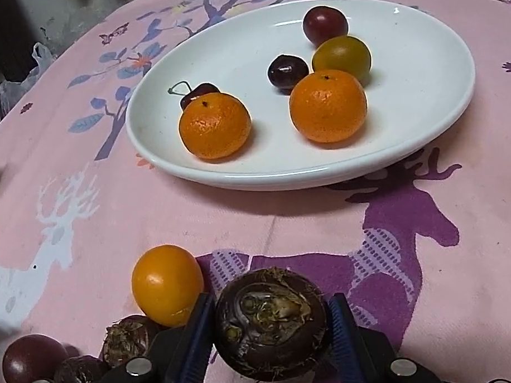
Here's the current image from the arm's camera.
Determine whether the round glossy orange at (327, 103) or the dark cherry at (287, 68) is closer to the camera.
round glossy orange
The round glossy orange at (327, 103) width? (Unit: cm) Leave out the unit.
4.4
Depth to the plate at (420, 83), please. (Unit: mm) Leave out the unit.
216
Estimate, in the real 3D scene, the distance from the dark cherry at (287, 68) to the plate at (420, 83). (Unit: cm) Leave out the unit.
9.6
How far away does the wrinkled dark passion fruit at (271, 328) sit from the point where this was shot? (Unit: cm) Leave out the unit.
10.6
